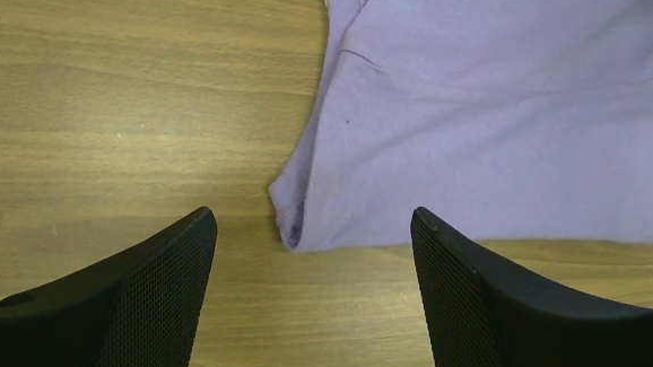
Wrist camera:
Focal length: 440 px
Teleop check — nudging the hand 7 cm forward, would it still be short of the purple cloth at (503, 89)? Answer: Yes.
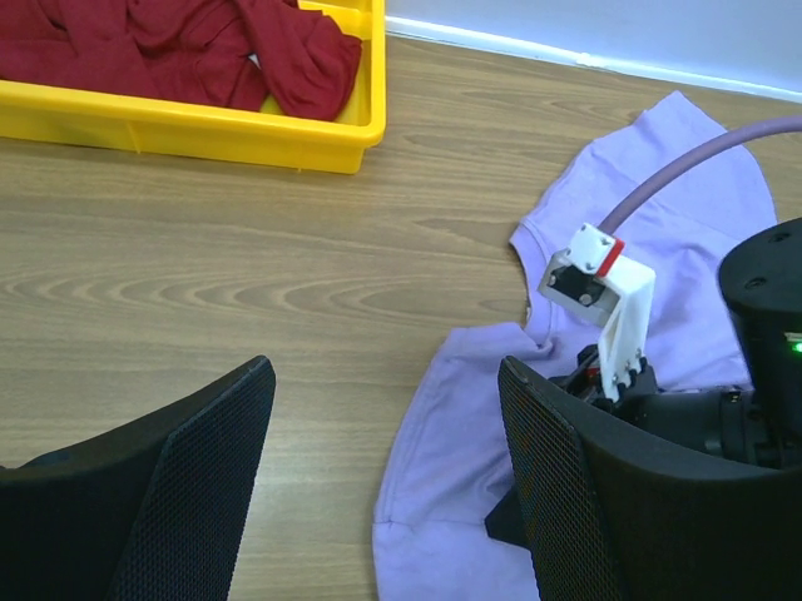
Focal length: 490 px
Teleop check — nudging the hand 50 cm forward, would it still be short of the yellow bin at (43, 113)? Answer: No.
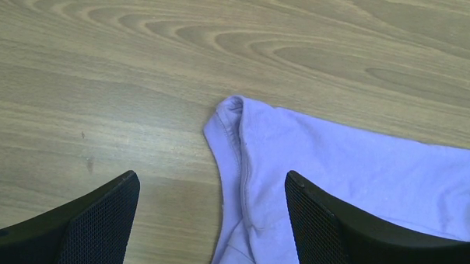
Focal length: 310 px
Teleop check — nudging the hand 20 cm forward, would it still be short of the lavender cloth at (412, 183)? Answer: No.
